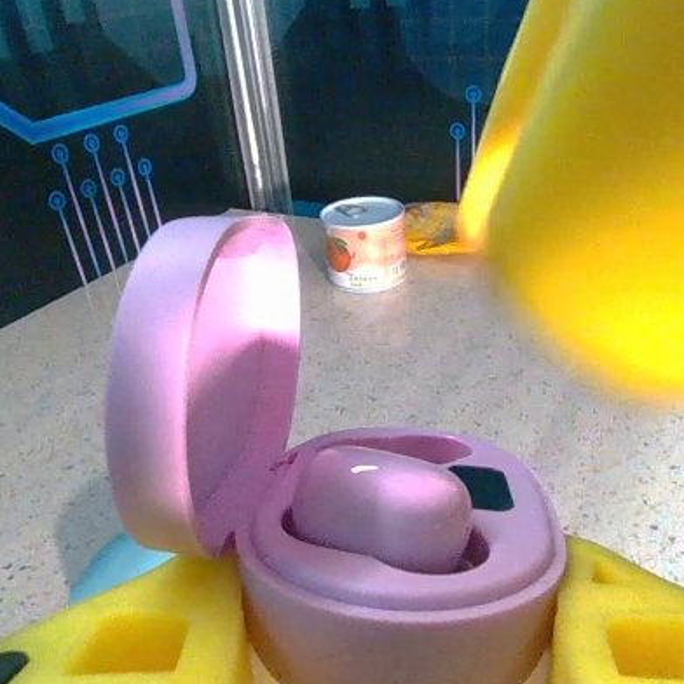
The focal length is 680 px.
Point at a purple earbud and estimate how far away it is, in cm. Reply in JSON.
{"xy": [393, 508], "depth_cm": 7.3}
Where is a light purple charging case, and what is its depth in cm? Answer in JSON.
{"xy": [377, 644], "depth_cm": 6.5}
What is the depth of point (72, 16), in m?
0.608
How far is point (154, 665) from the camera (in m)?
0.070
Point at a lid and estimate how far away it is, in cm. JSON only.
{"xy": [168, 424], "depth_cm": 6.2}
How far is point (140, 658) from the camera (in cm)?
7.1
